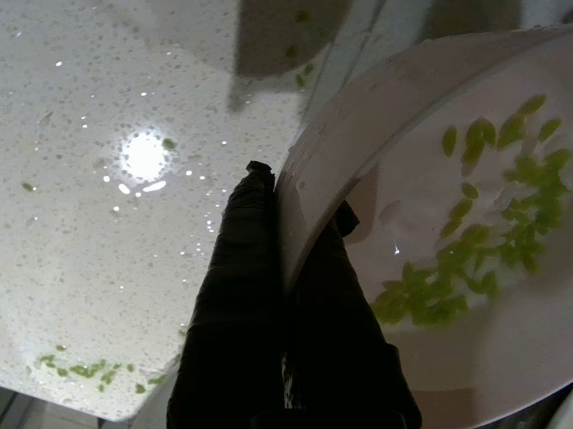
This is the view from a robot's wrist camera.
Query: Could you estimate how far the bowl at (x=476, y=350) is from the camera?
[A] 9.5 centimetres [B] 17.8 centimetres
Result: B
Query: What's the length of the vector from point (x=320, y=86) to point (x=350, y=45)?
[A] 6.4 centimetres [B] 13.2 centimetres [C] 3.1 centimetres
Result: C
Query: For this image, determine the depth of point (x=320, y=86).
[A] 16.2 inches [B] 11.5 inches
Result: B
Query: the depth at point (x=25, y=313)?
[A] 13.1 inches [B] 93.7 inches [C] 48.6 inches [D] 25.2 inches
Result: A
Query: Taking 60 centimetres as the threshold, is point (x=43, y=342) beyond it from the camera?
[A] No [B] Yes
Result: A
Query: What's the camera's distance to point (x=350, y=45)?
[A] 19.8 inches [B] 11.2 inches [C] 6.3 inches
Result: B
